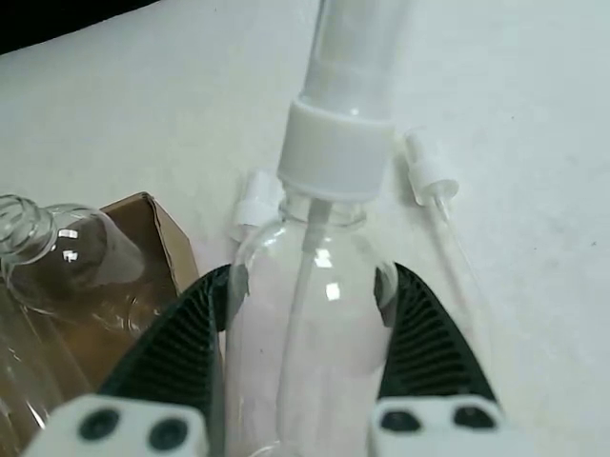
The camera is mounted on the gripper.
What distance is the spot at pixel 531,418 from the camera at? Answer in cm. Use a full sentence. The range from the camera to the spot at pixel 531,418 is 18.8cm.
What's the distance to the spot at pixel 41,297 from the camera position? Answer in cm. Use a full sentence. From where the picture was taken, the spot at pixel 41,297 is about 16.1cm away.
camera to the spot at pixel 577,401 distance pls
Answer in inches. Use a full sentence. The camera sees the spot at pixel 577,401 at a depth of 7.4in.
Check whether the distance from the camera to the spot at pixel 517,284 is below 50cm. yes
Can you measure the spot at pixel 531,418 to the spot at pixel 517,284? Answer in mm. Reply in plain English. Straight-line distance, the spot at pixel 531,418 to the spot at pixel 517,284: 63mm.
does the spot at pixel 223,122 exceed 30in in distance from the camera no
